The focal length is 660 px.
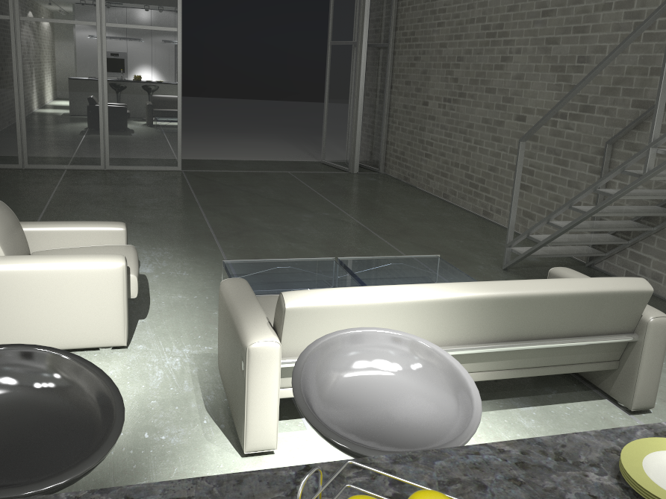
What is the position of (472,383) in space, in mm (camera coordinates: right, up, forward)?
(343, -329, 1636)

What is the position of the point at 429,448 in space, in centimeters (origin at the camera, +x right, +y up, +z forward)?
(21, -43, 143)

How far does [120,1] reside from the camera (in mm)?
9018

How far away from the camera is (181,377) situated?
3.45m

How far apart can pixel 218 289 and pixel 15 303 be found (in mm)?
1584

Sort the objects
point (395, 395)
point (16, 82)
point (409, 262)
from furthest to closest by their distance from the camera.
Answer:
point (16, 82), point (409, 262), point (395, 395)

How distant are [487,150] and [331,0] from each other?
4.63 m

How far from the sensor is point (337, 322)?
274cm

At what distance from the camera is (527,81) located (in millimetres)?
6911

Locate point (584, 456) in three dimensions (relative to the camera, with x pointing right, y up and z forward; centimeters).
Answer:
(43, -35, 114)

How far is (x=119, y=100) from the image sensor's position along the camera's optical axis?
935cm

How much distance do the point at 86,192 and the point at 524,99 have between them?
5.14 metres

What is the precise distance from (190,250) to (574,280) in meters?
3.56

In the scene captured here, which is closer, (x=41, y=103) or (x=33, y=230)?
(x=33, y=230)

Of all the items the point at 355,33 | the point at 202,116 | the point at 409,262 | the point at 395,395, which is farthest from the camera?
the point at 202,116

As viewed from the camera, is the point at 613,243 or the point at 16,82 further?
the point at 16,82

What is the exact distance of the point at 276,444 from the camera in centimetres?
279

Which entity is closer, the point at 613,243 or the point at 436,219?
the point at 613,243

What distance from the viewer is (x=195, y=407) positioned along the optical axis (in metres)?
3.15

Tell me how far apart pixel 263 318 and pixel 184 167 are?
7.77 metres

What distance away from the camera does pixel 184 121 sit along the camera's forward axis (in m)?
17.7

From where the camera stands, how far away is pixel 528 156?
22.7ft

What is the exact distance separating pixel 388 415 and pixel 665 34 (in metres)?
4.78
